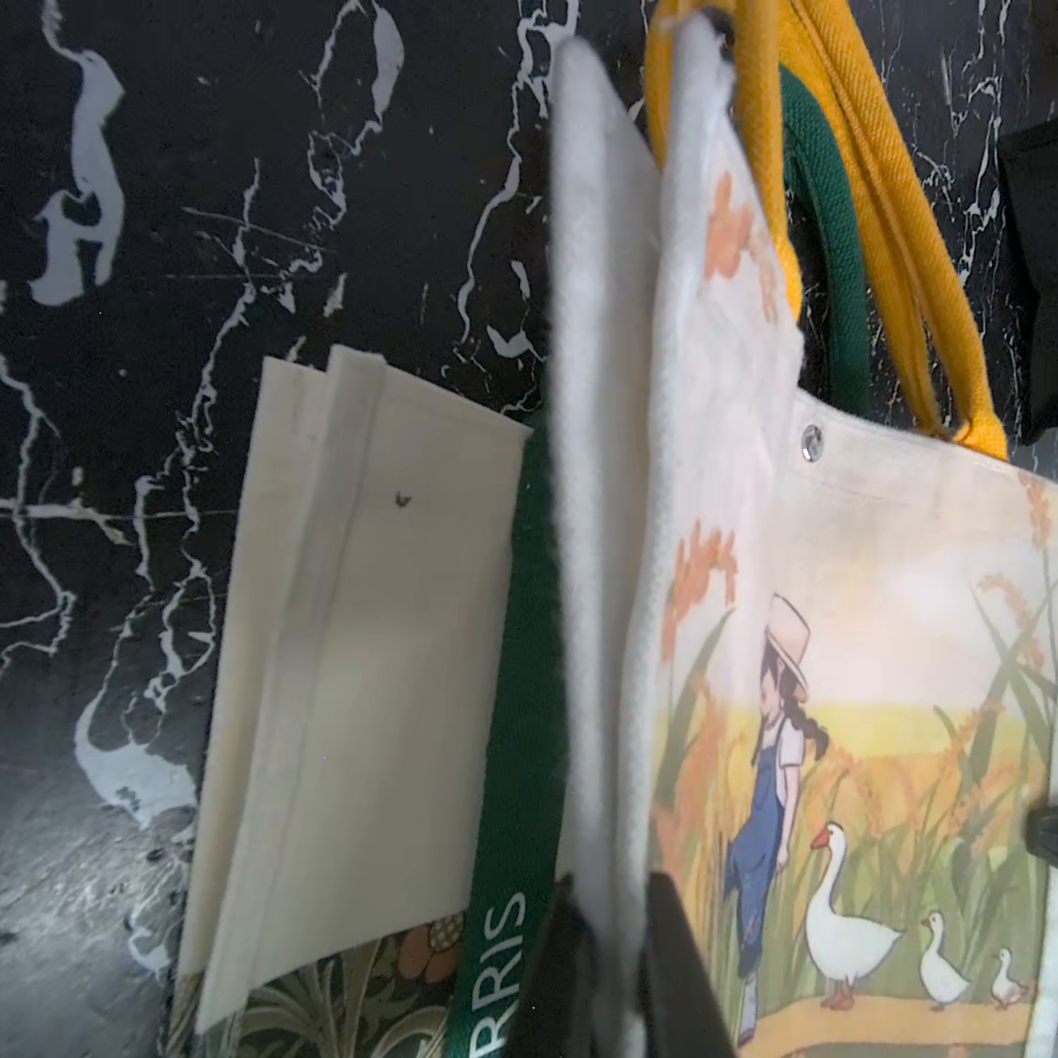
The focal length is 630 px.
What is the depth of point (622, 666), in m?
0.090
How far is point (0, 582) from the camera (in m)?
0.135
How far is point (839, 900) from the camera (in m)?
0.235
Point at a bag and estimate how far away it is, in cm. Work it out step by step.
Position in the image: (342, 787)
Edge pixels: (211, 732), (482, 769)
Span in pixels = sqrt((482 - 211)^2 + (769 - 732)^2) = 274 px
Real span ≈ 7.9 cm
Depth = focal length * real span / span in pixels = 630 * 7.9 / 274 = 18.2 cm
